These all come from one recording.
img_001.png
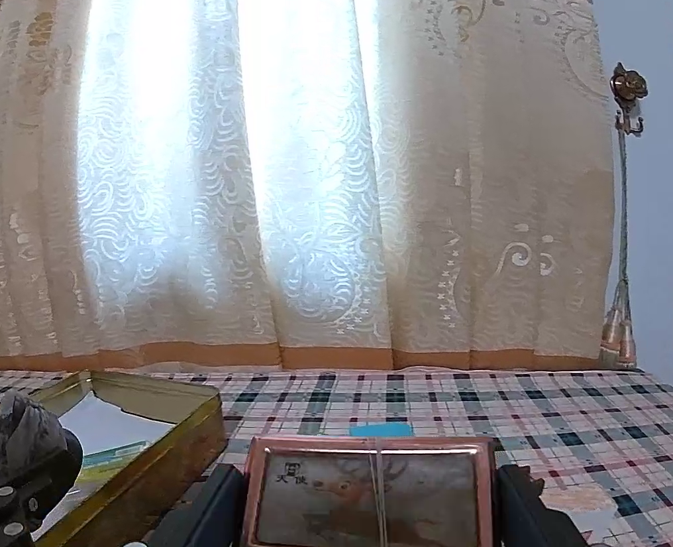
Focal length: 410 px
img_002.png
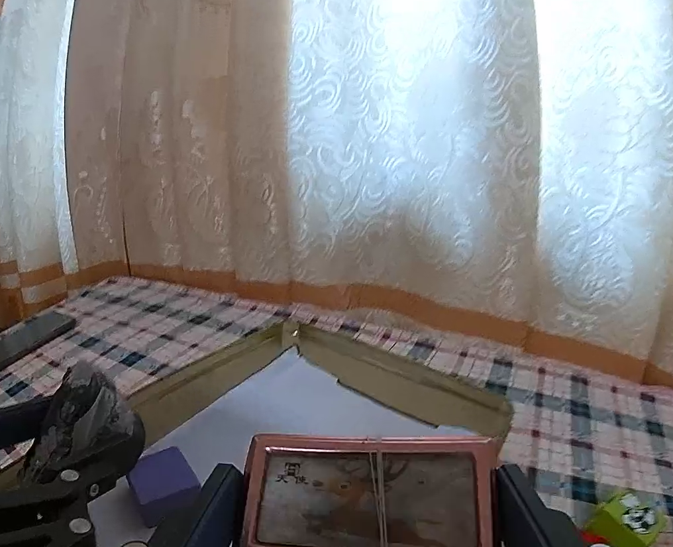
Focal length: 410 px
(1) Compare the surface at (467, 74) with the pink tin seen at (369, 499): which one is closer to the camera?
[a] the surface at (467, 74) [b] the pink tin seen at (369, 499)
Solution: b
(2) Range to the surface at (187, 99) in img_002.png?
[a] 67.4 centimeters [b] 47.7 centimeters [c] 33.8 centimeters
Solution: b
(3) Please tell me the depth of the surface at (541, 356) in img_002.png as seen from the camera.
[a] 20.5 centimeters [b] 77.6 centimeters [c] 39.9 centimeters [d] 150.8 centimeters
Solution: c
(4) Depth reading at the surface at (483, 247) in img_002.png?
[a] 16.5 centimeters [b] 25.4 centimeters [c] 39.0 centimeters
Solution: c
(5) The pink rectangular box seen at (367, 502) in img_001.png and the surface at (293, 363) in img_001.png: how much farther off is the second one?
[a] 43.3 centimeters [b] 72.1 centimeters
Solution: a
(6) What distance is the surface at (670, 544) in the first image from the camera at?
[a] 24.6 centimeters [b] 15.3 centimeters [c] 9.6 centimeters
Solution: b
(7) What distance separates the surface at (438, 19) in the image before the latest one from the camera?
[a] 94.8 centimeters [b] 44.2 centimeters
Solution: b
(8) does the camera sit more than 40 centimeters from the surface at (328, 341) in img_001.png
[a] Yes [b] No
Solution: a
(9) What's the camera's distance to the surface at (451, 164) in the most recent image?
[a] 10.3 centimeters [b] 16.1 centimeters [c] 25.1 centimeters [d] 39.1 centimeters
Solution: d
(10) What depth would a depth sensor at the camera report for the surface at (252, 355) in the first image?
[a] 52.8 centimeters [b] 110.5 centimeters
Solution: a
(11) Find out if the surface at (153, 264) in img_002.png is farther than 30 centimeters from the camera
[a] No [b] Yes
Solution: b
